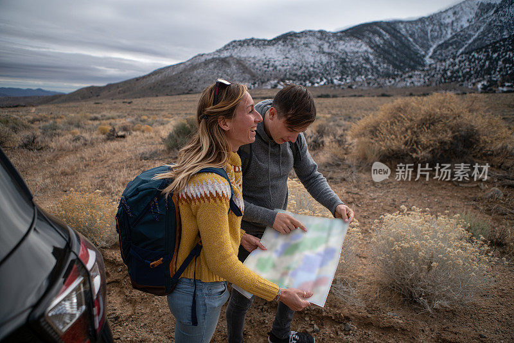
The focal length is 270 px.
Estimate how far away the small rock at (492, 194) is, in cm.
486.7
